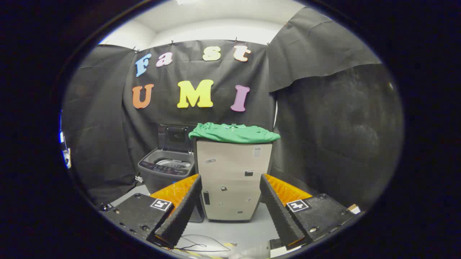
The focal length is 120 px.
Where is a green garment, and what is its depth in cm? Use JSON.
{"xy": [232, 133], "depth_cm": 52.7}
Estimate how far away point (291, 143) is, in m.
0.831
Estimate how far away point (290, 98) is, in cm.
80.6
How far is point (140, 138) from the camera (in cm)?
103.3
